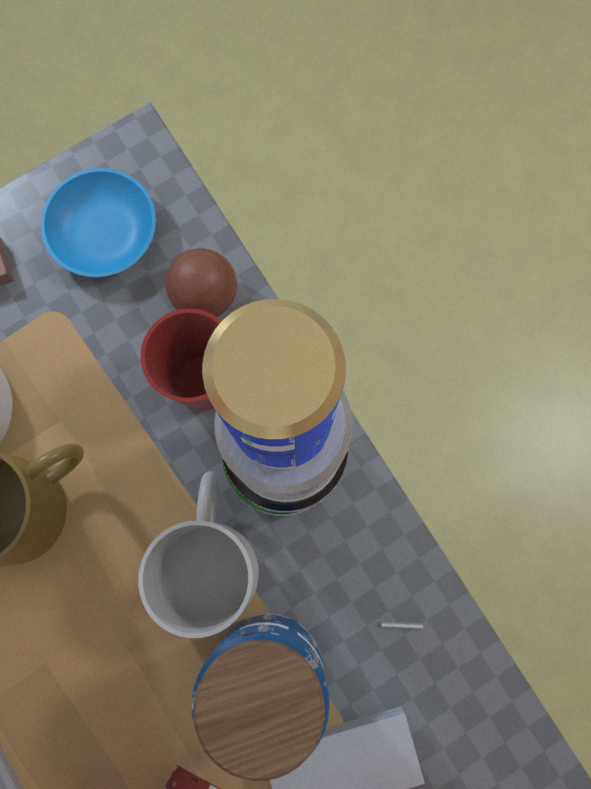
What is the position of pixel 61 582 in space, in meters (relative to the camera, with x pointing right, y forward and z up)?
(-0.182, 0.616, -0.145)

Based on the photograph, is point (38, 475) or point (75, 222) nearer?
point (38, 475)

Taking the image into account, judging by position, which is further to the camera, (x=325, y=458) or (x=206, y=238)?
(x=206, y=238)

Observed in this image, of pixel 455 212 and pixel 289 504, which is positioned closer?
pixel 289 504

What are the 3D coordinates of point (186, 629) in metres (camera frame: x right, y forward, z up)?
(-0.075, 0.548, -0.162)

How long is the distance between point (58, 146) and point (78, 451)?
3.682ft

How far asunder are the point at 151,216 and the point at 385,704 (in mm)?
424

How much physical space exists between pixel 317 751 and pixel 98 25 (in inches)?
57.71

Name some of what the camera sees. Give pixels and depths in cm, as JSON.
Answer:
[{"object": "cup", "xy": [178, 356], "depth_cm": 61.9}, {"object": "ball", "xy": [201, 281], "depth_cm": 60.0}]

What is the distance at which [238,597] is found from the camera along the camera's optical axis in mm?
609

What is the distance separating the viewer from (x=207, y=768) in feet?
1.940

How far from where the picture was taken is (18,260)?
2.174 feet

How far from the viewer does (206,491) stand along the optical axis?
0.558 metres

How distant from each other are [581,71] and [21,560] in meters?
1.442

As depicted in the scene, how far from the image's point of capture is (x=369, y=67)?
5.104 ft

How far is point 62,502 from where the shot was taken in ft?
2.021

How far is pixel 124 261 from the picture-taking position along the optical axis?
650 mm

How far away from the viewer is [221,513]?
625 millimetres
